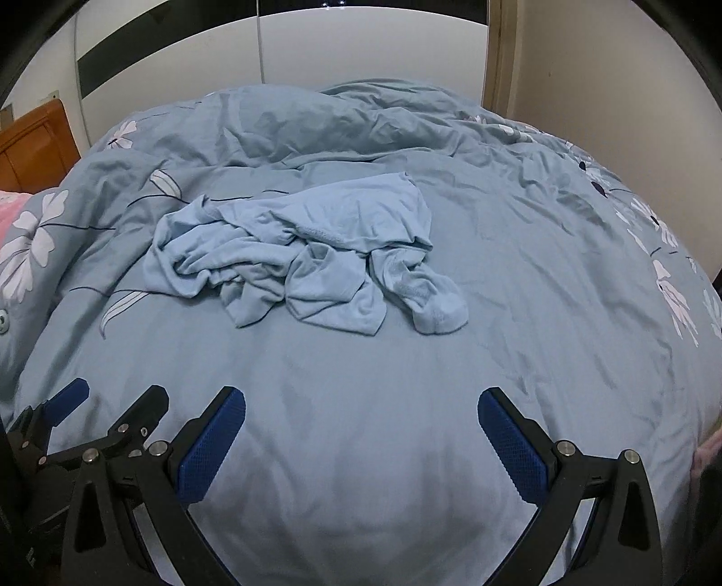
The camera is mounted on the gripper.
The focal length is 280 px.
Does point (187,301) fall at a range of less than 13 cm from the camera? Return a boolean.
false

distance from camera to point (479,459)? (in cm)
14.3 cm

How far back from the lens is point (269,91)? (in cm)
41.2 cm

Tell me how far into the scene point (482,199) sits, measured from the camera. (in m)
0.321 m

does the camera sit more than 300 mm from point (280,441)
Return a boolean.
false

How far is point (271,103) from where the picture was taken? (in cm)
39.8 cm

